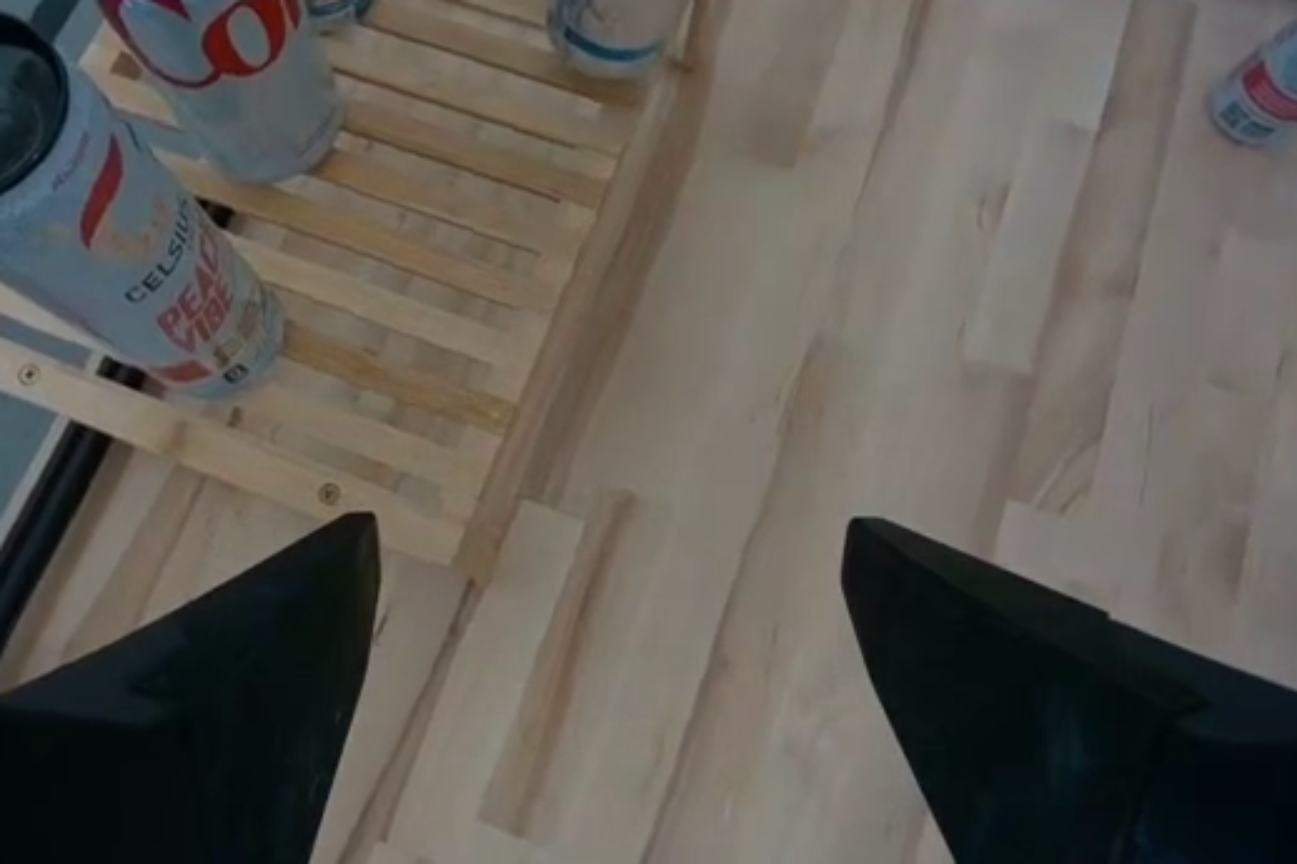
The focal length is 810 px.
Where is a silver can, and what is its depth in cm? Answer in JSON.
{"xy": [617, 3], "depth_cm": 32.3}
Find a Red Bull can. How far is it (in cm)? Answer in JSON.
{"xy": [334, 8], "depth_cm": 36.1}
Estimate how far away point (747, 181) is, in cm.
54.1
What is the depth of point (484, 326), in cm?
33.8
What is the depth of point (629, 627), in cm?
47.1
